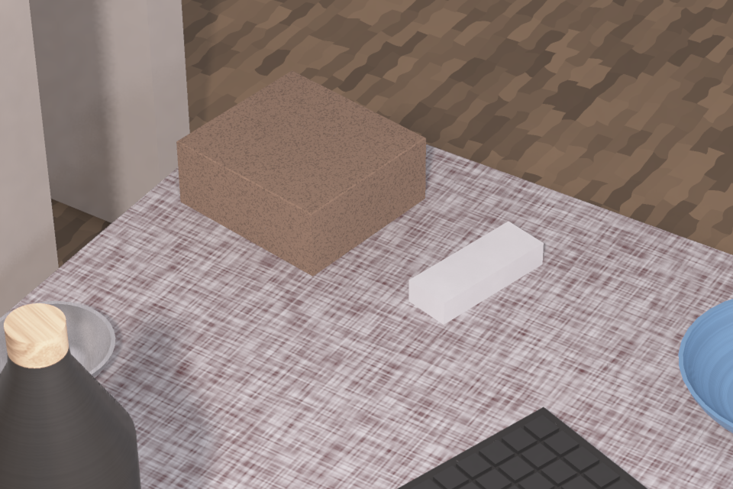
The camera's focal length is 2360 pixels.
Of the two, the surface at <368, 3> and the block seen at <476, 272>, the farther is the surface at <368, 3>.
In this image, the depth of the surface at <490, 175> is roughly 176 centimetres.
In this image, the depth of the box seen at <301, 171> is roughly 167 centimetres.
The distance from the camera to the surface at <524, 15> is 321 centimetres.
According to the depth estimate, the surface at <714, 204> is 287 centimetres from the camera.
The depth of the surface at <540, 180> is 291 centimetres.
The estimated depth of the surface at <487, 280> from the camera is 164 centimetres.
